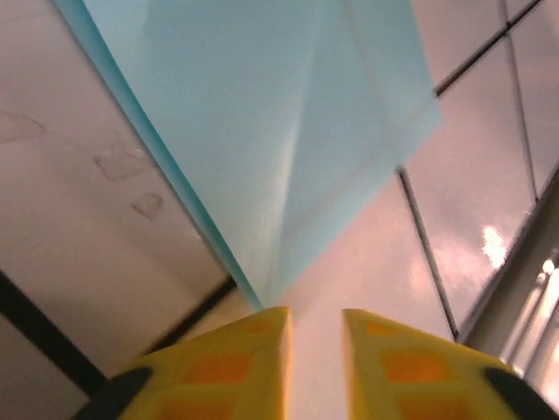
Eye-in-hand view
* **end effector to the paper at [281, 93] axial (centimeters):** 3
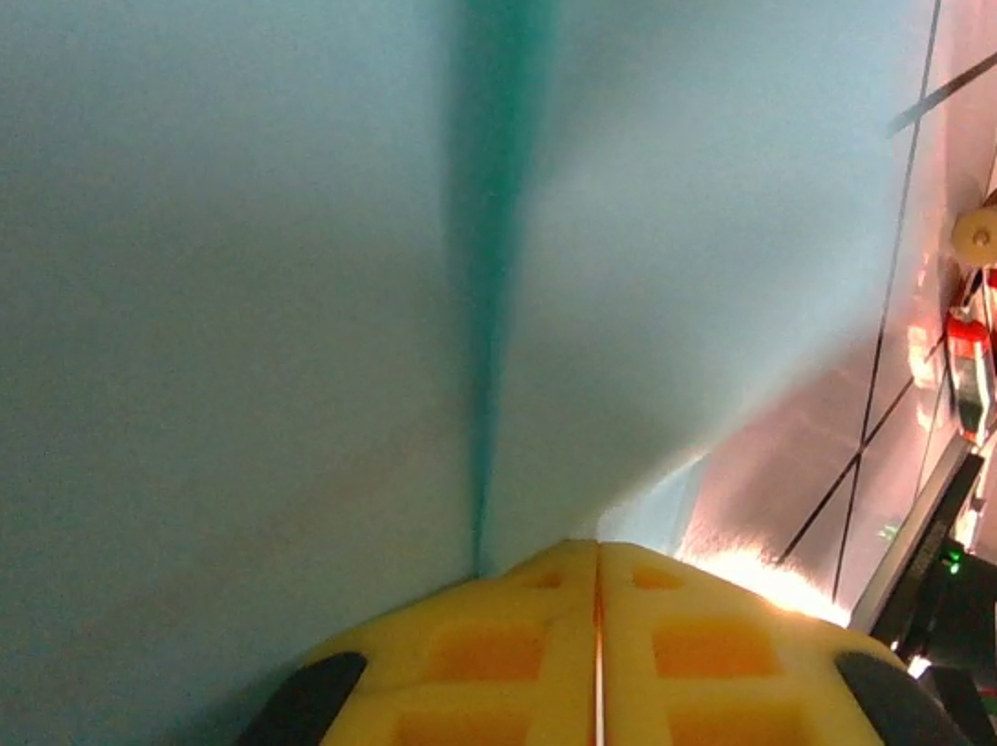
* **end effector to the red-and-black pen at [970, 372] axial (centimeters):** 17
